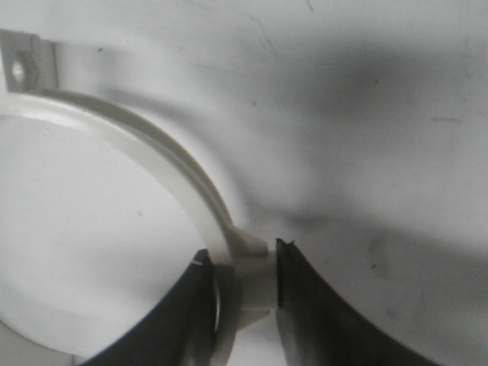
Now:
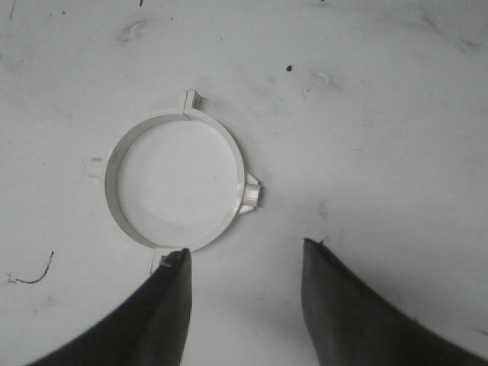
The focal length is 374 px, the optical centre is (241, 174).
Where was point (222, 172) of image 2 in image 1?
[151, 206]
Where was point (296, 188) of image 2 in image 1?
[314, 221]
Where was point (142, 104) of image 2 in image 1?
out of view
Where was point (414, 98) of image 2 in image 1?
out of view
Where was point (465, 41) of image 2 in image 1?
out of view
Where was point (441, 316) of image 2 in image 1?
out of view
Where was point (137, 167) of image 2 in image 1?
out of view
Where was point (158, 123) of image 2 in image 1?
out of view
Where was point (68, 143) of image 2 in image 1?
out of view
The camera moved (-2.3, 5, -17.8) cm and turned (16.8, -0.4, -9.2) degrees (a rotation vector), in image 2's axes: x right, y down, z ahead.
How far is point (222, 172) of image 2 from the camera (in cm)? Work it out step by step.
Match in image 1: (151, 206)
Lens distortion: small
With the camera's turn undone = (151, 206) rotated by (-16.8, 0.4, 9.2) degrees = (135, 306)
Shift in y = 306 − 172 = 134 px
Pixels from centre = 306 − 174 = 132 px
Depth = (focal length × move down − pixels from centre × move ahead) ÷ shift = (374 × 5 − 132 × (-17.8)) ÷ 134 = (1870 − (-2349.6)) ÷ 134 = 4219.6 ÷ 134 = 31.5 cm
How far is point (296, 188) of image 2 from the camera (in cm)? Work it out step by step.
Match in image 1: (314, 221)
Lens distortion: small
With the camera's turn undone = (314, 221) rotated by (-16.8, 0.4, 9.2) degrees = (305, 353)
Shift in y = 353 − 188 = 165 px
Pixels from centre = 353 − 174 = 179 px
Depth = (focal length × move down − pixels from centre × move ahead) ÷ shift = (374 × 5 − 179 × (-17.8)) ÷ 165 = (1870 − (-3186.2)) ÷ 165 = 5056.2 ÷ 165 = 30.6 cm
